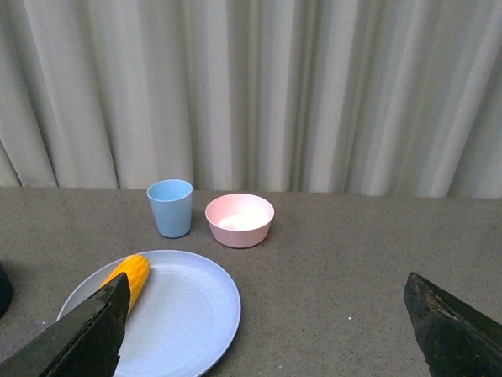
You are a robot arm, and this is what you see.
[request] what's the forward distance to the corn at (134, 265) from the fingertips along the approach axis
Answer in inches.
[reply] Approx. 11.2 inches
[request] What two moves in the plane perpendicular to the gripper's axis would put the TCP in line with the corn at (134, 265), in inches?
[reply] Left by 5.7 inches and down by 9.2 inches
